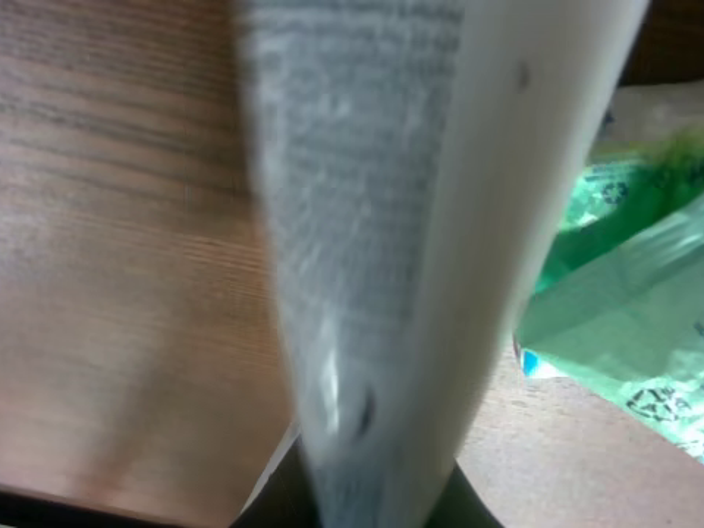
Question: How much more remote from the camera is point x=289, y=351 than point x=178, y=156, in centimeters?
Answer: Point x=289, y=351 sits 5.2 cm further back.

Question: How much more remote from the camera is point x=235, y=307 than point x=673, y=97, in centimeters?
Answer: Point x=235, y=307 sits 8.3 cm further back.

Question: How much more remote from the camera is point x=68, y=299 than point x=669, y=201, in centimeters?
Answer: Point x=68, y=299 sits 11.0 cm further back.

Question: At what distance from the camera does point x=653, y=257 appear, in centimeters?
Answer: I'd say 8.2 cm.

Question: How long would a straight line from point x=178, y=156 to point x=235, y=307 be, in centimeters?
Answer: It comes to 6.3 cm.

Question: Please estimate how far point x=289, y=351 lies from point x=653, y=257. Use centimeters.
Answer: That's roughly 13.9 cm.

Question: How far is point x=669, y=201 located from point x=673, y=97, in centimeters?
Answer: 2.8 cm or so.

